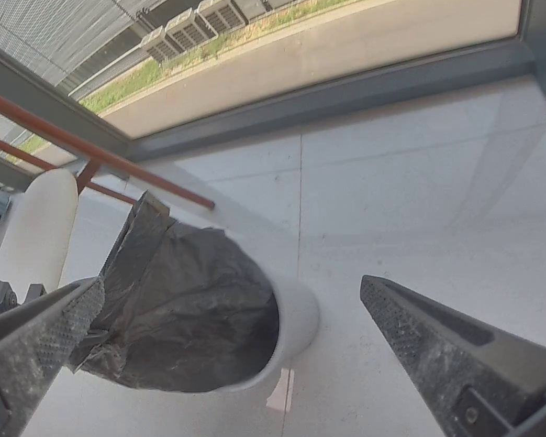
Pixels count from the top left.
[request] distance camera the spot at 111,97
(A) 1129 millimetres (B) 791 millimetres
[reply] B
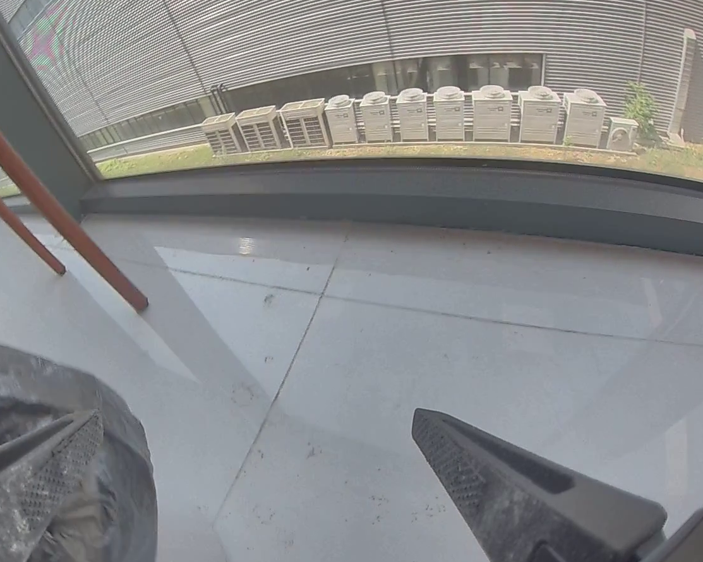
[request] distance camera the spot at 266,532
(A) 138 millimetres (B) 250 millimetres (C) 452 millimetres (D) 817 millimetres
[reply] B
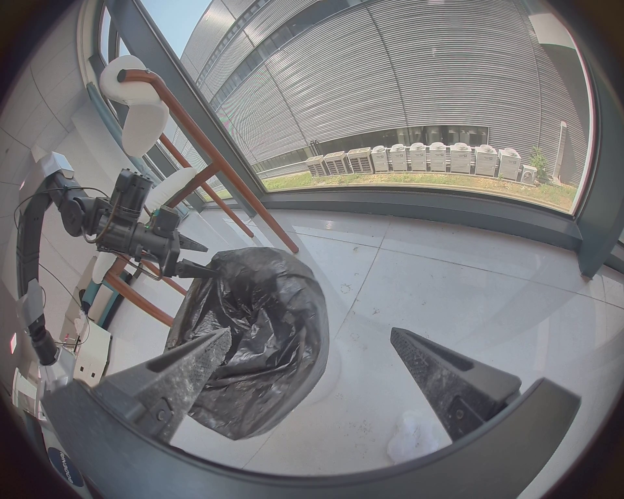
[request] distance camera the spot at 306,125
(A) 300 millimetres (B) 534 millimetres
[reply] B
